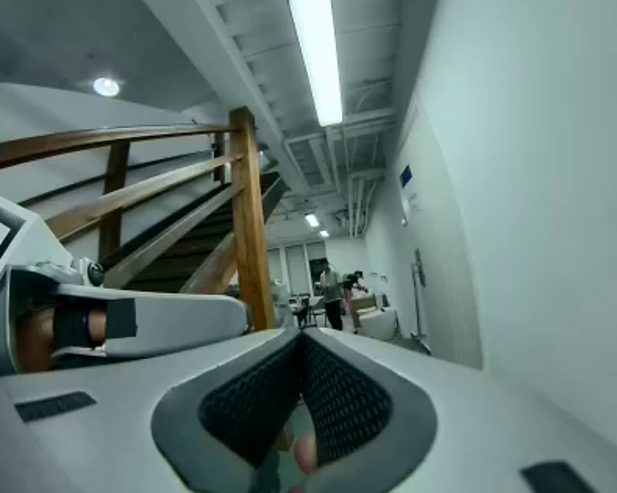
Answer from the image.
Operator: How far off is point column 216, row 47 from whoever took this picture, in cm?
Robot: 101.6 cm.
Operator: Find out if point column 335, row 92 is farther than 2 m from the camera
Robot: no
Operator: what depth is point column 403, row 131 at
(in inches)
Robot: 71.7 in.
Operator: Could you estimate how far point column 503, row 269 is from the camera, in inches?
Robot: Looks like 35.1 in.
